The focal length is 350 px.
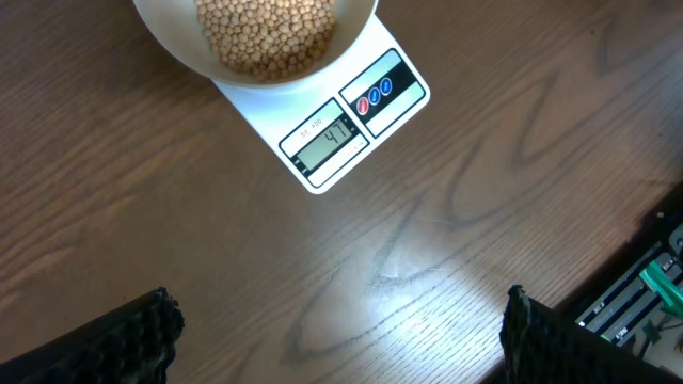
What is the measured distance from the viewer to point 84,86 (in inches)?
12.22

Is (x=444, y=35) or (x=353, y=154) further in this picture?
(x=444, y=35)

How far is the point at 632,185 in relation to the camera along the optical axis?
37.5 centimetres

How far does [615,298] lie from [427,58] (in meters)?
0.32

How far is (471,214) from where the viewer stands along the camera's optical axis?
356 millimetres

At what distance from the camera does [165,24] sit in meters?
0.24

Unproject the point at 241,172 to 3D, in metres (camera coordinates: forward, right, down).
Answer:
(0.329, -0.097, -0.019)

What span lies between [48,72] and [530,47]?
462 mm

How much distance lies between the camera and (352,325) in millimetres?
346

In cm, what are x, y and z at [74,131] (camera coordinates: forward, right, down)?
(31.1, -24.5, -5.4)

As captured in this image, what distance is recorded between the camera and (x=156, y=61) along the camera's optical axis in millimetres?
316

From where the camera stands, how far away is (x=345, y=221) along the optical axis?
1.121 feet

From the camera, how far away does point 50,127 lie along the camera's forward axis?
1.012 ft

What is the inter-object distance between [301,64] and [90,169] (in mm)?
216

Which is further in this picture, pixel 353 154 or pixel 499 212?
pixel 499 212

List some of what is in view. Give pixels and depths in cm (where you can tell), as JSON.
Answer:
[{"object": "small white rectangular scale", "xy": [251, 101], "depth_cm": 30.6}, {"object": "flat grey display window", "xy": [324, 141]}, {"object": "brown wooden table", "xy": [481, 213], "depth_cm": 35.7}]

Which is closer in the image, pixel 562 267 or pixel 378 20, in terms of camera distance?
pixel 378 20

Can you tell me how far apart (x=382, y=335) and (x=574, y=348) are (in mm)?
302
